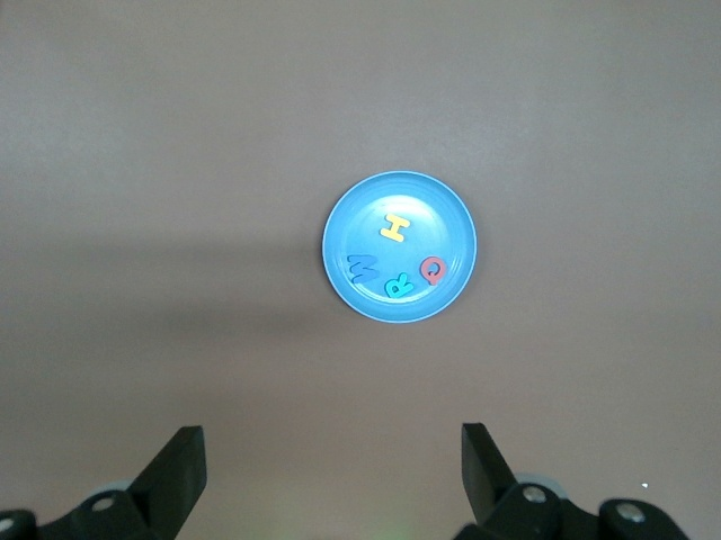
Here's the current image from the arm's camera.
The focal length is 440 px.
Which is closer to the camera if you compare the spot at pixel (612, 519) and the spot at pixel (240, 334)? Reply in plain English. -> That would be the spot at pixel (612, 519).
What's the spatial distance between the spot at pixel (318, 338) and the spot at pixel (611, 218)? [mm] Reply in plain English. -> It comes to 425 mm.
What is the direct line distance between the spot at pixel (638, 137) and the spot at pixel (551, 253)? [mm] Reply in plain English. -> ~182 mm
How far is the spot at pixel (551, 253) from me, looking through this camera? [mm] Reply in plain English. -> About 584 mm from the camera.
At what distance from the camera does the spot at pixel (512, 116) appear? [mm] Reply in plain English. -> I'd estimate 552 mm.
